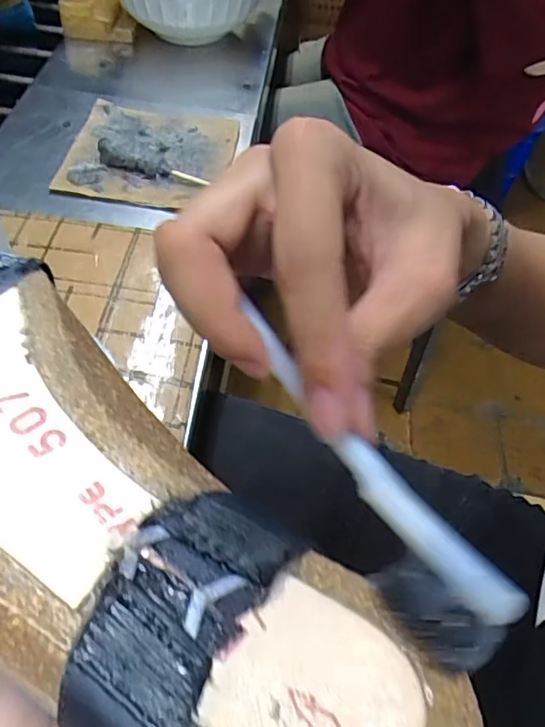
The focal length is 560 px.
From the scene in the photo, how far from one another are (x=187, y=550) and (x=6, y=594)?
37mm

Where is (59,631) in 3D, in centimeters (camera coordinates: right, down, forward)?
(-4.2, 5.3, 11.2)

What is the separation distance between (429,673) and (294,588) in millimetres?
31

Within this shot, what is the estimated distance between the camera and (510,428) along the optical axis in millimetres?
1337

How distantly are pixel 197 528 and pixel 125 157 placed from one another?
16.89 inches

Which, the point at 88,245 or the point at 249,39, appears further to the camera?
the point at 249,39

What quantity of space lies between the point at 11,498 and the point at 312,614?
2.74 inches

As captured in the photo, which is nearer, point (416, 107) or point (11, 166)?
point (11, 166)

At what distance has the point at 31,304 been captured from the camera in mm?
155

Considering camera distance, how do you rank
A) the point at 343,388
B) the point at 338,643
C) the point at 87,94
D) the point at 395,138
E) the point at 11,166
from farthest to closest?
the point at 395,138
the point at 87,94
the point at 11,166
the point at 343,388
the point at 338,643

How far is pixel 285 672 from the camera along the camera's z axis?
113 mm

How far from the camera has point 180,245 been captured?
151 millimetres

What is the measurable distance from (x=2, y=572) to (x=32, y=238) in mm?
370

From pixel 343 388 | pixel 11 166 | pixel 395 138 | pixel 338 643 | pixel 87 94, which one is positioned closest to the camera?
pixel 338 643

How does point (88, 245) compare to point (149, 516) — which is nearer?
point (149, 516)

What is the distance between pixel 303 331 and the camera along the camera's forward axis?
0.482ft

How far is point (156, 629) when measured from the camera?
0.371 feet

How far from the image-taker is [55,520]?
123mm

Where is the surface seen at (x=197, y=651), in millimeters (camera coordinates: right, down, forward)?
(-15, 56, 112)

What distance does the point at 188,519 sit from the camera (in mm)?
130

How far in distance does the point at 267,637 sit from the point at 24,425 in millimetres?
72

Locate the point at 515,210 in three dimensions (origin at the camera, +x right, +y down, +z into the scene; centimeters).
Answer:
(76.0, -48.2, 177.1)

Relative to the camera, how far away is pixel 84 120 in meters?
0.540
